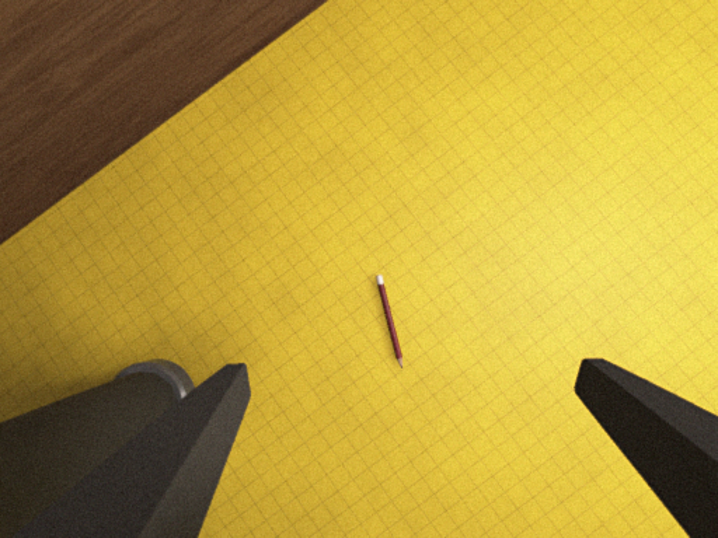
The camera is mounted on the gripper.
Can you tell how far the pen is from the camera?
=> 0.33 m
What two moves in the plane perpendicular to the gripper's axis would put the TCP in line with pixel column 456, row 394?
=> right 0.08 m, down 0.17 m
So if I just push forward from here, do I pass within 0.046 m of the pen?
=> no
